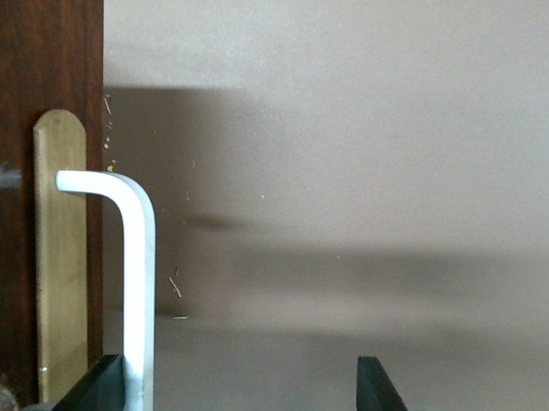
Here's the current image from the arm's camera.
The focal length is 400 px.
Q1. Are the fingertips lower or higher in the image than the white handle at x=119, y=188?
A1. lower

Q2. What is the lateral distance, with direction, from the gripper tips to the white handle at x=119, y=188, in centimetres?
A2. 4.2 centimetres left

